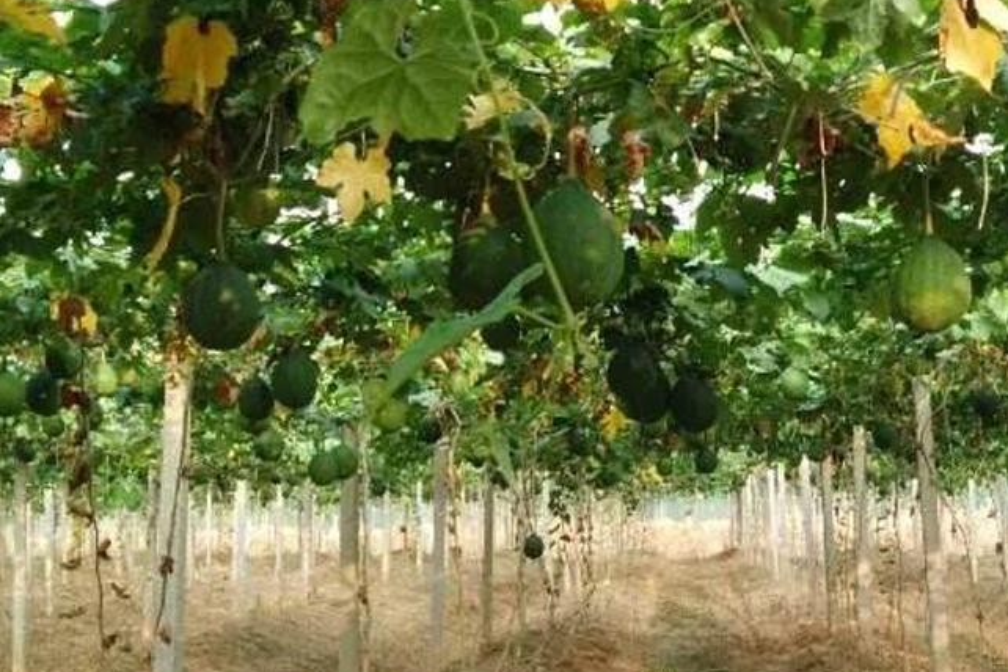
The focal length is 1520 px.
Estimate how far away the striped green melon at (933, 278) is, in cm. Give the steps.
Edges: (933, 236), (933, 332)
Real size ≈ 21.3 cm
Apparent size = 332 - 236 = 96 px
Depth = focal length · real size / apparent size = 1520 · 21.3 / 96 = 337.2 cm
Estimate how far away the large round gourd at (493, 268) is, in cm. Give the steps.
Edges: (513, 232), (452, 296)
Real size ≈ 17.6 cm
Apparent size = √((513 - 452)² + (296 - 232)²) = 88 px
Depth = focal length · real size / apparent size = 1520 · 17.6 / 88 = 304.0 cm
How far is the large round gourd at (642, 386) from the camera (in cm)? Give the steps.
Edges: (620, 341), (661, 420)
Real size ≈ 26.0 cm
Apparent size = √((661 - 620)² + (420 - 341)²) = 89 px
Depth = focal length · real size / apparent size = 1520 · 26.0 / 89 = 444.0 cm
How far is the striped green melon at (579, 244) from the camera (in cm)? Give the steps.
Edges: (559, 183), (608, 299)
Real size ≈ 20.9 cm
Apparent size = √((608 - 559)² + (299 - 183)²) = 126 px
Depth = focal length · real size / apparent size = 1520 · 20.9 / 126 = 252.1 cm
